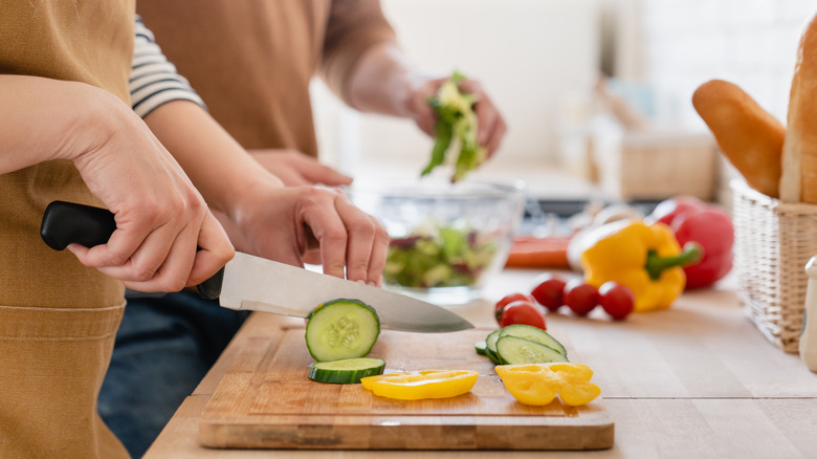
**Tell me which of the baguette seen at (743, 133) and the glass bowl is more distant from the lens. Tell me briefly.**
I think the glass bowl.

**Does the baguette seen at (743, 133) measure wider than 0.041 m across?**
yes

